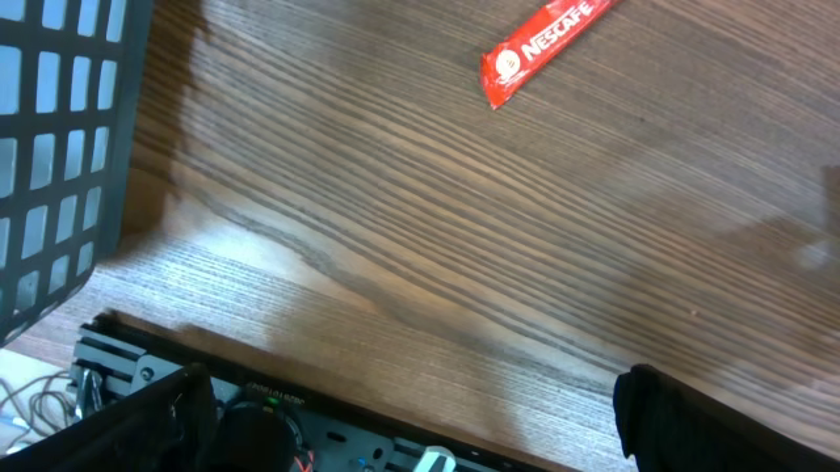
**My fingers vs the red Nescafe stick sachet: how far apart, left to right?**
To line the gripper up with the red Nescafe stick sachet, it needs to move 0.054m right.

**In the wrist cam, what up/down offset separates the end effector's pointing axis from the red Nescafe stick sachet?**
The gripper's vertical error to the red Nescafe stick sachet, expressed in its own frame, is 0.048m up.

